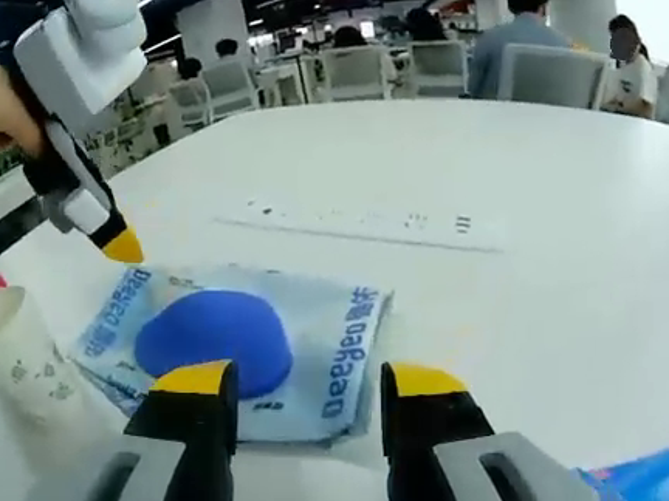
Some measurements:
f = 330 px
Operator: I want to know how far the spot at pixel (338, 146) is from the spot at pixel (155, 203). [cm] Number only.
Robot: 30.0
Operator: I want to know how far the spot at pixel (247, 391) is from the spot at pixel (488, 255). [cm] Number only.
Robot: 19.7
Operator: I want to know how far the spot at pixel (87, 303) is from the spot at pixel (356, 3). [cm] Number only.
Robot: 337.0
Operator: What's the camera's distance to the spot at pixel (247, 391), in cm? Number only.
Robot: 15.5
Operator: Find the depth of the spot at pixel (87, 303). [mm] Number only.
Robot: 249
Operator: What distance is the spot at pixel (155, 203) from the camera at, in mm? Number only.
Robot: 432
